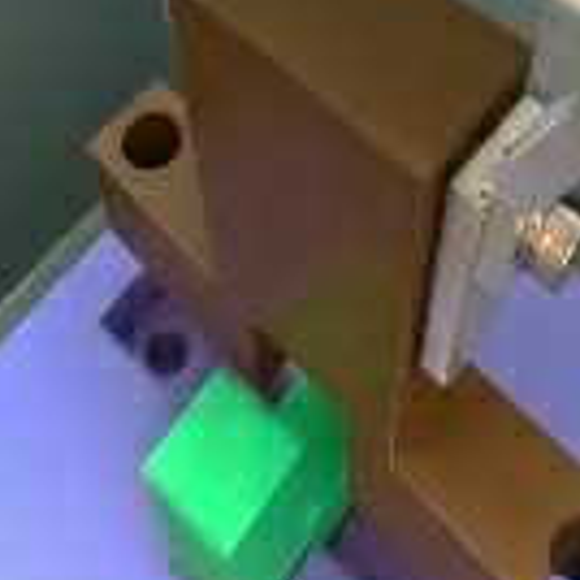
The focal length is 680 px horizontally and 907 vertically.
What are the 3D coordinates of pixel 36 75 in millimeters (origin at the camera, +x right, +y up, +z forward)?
(-118, 74, 321)

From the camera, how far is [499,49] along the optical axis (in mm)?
111

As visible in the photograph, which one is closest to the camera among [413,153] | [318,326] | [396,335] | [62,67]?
[413,153]

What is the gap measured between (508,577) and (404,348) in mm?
48

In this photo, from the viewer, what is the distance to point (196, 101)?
0.459ft

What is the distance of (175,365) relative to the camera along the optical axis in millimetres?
287

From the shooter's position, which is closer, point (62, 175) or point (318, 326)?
point (318, 326)

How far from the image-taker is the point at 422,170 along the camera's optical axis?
10.0 centimetres

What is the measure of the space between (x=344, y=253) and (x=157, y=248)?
0.306 ft

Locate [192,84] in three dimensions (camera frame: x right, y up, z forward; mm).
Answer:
(-19, 31, 138)

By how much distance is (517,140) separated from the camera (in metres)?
0.105

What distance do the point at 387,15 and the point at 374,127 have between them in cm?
2.1

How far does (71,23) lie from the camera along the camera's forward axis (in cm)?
32.8

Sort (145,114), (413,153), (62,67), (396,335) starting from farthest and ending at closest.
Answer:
1. (62,67)
2. (145,114)
3. (396,335)
4. (413,153)

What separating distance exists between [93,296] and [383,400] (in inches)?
6.23

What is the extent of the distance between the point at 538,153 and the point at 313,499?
12.2 centimetres

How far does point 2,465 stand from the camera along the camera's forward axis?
231mm

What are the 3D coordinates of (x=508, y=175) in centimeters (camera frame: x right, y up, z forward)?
(3.3, 1.3, 10.2)

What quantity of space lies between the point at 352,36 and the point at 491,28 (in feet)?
0.075

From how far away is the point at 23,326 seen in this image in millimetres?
260

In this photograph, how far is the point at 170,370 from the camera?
0.286 metres

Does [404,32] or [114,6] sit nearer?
[404,32]
